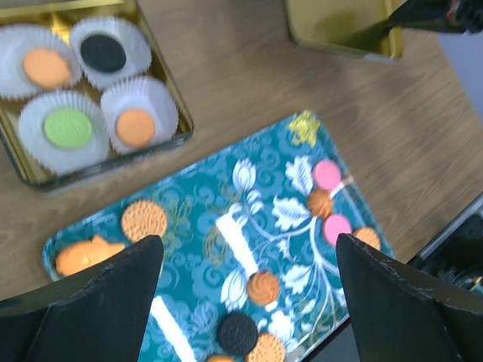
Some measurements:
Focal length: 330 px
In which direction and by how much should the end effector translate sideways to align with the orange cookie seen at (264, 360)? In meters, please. The lateral move that lines the hand up with the orange cookie seen at (264, 360) is 0.016 m right.
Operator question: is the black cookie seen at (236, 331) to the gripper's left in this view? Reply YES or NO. YES.
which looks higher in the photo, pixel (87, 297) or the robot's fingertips In the photo, the robot's fingertips appear higher than pixel (87, 297).
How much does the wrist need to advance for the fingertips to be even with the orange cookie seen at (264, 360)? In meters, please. The approach-axis offset between the TCP and the orange cookie seen at (264, 360) is 0.018 m.
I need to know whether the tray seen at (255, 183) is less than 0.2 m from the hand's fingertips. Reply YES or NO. NO.
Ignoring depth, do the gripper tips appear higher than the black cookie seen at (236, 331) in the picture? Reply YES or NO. YES.
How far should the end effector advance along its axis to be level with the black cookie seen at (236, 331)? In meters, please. The gripper's remaining advance to be level with the black cookie seen at (236, 331) is 0.040 m.
